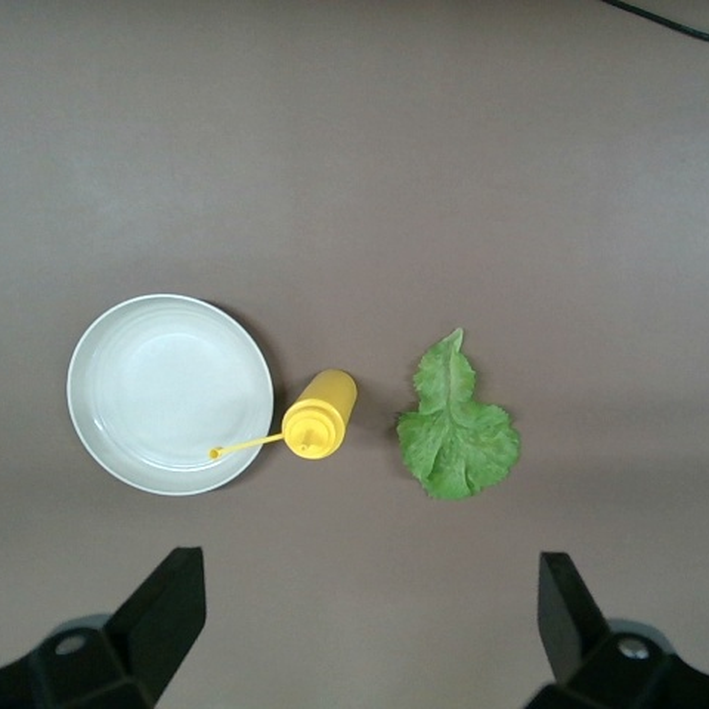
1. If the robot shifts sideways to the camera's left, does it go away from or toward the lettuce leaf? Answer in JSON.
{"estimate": "away from"}
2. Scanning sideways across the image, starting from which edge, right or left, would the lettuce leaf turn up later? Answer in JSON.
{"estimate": "left"}
